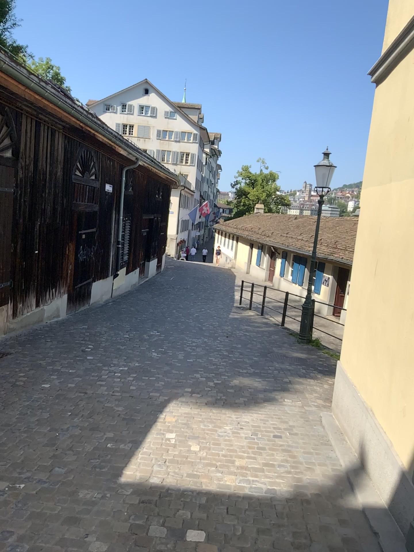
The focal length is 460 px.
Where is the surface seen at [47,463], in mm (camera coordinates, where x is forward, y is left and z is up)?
(3299, 1147, -1353)

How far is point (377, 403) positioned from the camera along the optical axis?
3.38 m

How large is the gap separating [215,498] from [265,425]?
1.49 metres

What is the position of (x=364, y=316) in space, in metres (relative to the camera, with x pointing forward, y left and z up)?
(3.98, -1.35, -0.37)

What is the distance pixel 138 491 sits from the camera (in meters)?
2.98

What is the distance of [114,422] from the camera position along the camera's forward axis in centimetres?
419

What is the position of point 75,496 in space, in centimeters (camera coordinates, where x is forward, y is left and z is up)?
(286, 82, -137)

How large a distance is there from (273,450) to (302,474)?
423 mm

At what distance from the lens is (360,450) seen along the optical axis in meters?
3.61

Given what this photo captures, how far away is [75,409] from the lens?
4.45m

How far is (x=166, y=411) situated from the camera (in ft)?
14.9

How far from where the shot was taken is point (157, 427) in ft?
13.6

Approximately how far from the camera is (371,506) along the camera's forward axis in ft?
9.67

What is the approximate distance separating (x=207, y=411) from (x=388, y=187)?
2697 millimetres

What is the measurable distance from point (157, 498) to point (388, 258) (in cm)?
236

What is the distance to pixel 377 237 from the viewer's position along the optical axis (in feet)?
12.7
